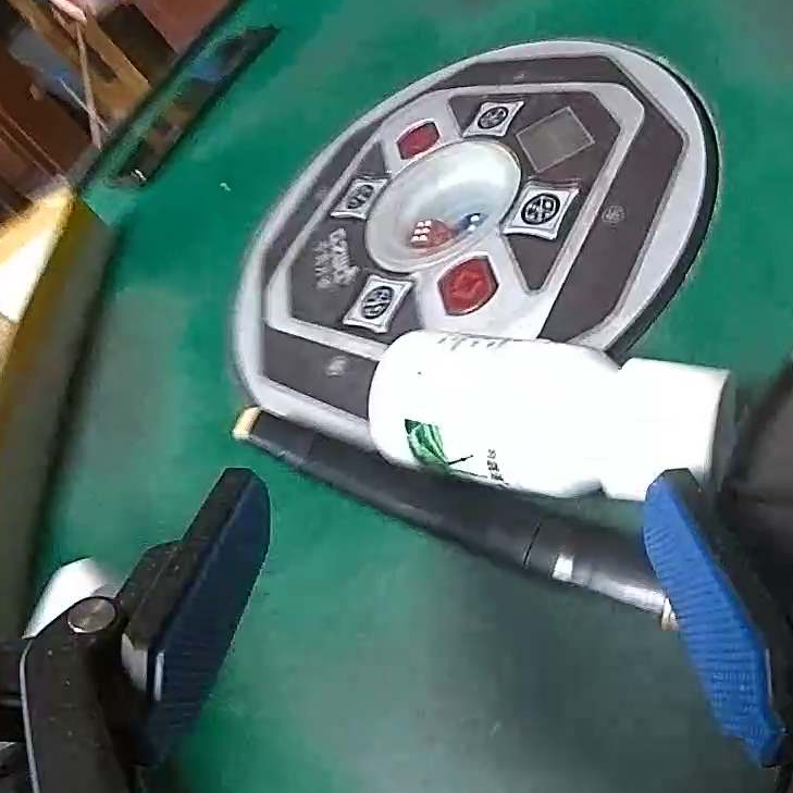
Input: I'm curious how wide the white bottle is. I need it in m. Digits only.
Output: 0.033
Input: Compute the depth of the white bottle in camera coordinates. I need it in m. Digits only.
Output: 0.131
